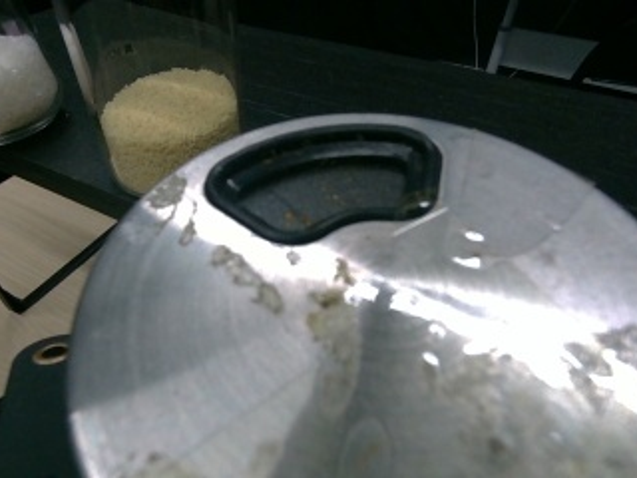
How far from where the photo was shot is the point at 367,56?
0.281m

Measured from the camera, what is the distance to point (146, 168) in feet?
0.507

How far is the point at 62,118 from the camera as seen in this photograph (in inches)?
8.32

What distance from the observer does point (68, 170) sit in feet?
0.591

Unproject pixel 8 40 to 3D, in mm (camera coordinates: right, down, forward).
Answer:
(-129, -82, 170)

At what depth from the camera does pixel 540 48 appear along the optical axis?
5.632ft

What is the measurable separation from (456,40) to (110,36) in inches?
86.40

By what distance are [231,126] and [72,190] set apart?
0.080m

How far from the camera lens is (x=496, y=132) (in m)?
0.216

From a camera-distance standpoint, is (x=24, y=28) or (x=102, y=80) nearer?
(x=102, y=80)

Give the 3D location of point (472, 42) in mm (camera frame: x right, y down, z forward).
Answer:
(693, -886, 1994)

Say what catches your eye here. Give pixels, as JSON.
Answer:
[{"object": "round metal lid", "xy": [385, 307]}]

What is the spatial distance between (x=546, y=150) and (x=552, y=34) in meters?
1.831

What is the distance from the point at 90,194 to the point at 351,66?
172 millimetres

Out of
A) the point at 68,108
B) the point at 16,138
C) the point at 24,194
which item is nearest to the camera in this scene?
the point at 16,138

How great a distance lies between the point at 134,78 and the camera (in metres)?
0.133

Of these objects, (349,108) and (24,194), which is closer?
(349,108)

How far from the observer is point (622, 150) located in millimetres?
208
